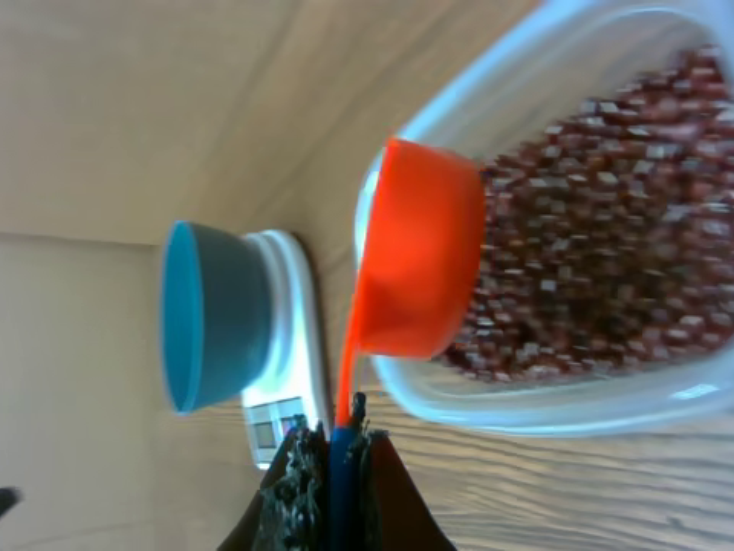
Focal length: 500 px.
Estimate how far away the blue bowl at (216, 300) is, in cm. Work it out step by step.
Physical span ≈ 13.8 cm
Edges: (215, 230), (215, 403)
Span in the image = 403 - 230 = 173 px
Distance from the camera = focal length · physical span / span in the image = 500 · 13.8 / 173 = 39.9 cm
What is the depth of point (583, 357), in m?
0.175
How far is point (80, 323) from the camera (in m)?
1.083
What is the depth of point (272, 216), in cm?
52.5
